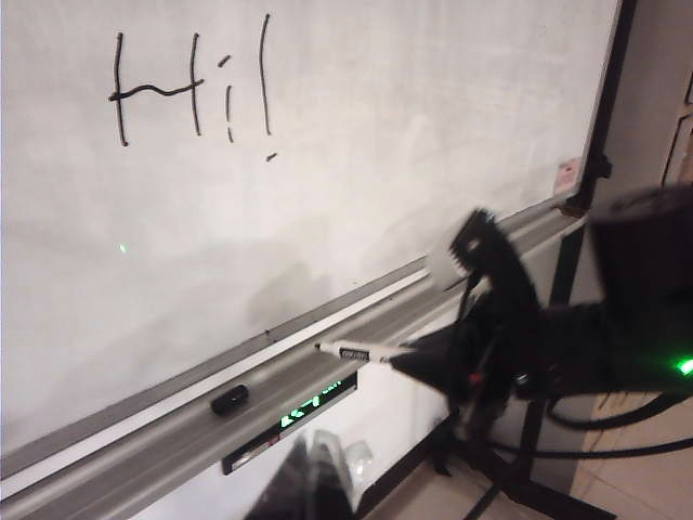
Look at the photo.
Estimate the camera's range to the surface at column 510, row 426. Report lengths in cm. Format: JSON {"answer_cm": 142.6}
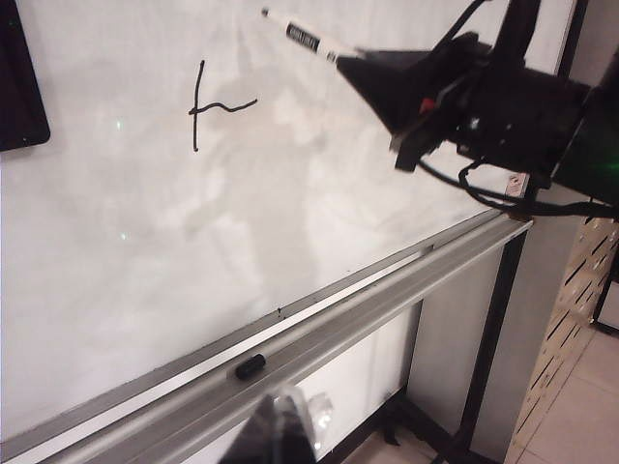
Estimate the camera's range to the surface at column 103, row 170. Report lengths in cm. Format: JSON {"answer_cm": 31.4}
